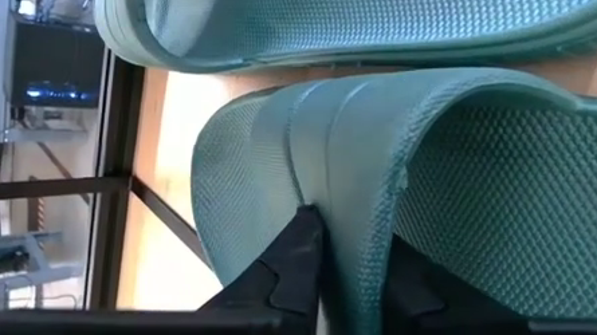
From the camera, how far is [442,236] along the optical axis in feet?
0.361

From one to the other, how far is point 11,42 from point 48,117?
512 millimetres

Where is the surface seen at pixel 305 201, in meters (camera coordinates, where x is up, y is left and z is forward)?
(-0.009, -0.002, 0.110)

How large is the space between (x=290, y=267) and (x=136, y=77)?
0.233 m

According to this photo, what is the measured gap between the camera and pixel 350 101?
0.319 ft

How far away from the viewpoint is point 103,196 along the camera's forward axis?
0.283 meters

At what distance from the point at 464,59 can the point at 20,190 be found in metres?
0.253

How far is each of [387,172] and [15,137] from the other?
3.083 m

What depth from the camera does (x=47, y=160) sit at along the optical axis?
2.975 metres

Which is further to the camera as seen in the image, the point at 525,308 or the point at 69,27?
the point at 69,27

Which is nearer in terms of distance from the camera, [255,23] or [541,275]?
[541,275]

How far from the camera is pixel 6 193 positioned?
9.59 inches

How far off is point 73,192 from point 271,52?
0.186 metres

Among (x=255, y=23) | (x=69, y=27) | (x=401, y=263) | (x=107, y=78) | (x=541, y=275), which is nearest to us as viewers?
(x=401, y=263)

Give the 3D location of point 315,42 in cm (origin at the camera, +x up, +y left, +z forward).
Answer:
(4.0, -0.5, 13.7)

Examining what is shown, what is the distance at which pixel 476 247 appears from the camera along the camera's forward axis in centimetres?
10.5

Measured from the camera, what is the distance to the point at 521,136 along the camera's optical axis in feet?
0.314

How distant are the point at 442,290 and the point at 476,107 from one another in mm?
50

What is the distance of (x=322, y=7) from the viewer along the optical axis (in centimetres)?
13.5

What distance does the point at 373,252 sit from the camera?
7.8cm

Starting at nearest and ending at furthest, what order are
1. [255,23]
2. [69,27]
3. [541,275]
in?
1. [541,275]
2. [255,23]
3. [69,27]

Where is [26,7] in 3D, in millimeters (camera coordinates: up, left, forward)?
(942, 1599, 2469)

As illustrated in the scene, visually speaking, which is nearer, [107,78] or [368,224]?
[368,224]
